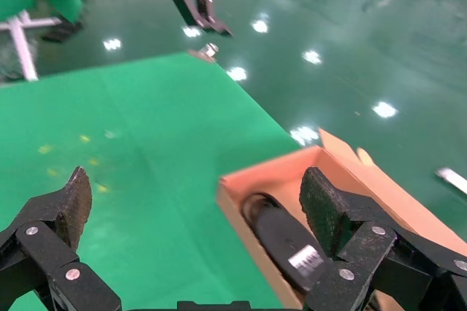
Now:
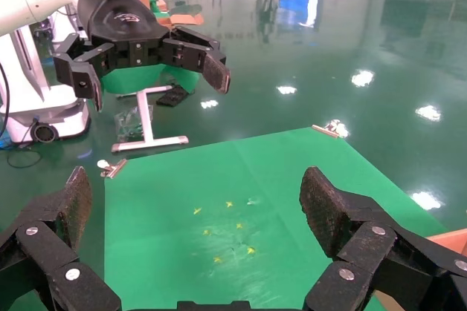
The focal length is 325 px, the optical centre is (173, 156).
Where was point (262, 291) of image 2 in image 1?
[109, 233]
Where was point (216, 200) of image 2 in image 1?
[70, 134]
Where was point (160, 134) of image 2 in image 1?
[45, 71]
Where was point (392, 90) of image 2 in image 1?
[282, 31]
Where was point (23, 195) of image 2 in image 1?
out of view
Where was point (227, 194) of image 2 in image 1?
[83, 127]
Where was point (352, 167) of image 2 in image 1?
[224, 94]
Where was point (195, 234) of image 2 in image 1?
[39, 176]
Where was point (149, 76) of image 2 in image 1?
[22, 0]
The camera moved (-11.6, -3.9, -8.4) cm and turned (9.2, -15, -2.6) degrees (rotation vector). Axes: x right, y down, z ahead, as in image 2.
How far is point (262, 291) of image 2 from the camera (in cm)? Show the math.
Same point in image 1: (109, 233)
Lens distortion: small
Without the rotation = (109, 233) rotated by (-9.2, 15, 2.6) degrees = (189, 288)
Disparity in x = 189 − 262 = -73 px
Pixels from centre = 189 − 173 = 16 px
Depth = (focal length × move right − pixels from centre × move ahead) / disparity = (325 × (-11.6) − 16 × (-8.4)) / (-73) = (-3770 − (-134.4)) / (-73) = -3635.6 / (-73) = 49.8 cm
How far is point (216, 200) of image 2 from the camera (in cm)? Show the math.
Same point in image 1: (70, 134)
Lens distortion: small
Without the rotation = (70, 134) rotated by (-9.2, 15, 2.6) degrees = (158, 184)
Disparity in x = 158 − 216 = -58 px
Pixels from centre = 158 − 173 = -15 px
Depth = (focal length × move right − pixels from centre × move ahead) / disparity = (325 × (-11.6) − (-15) × (-8.4)) / (-58) = (-3770 − 126) / (-58) = -3896 / (-58) = 67.2 cm
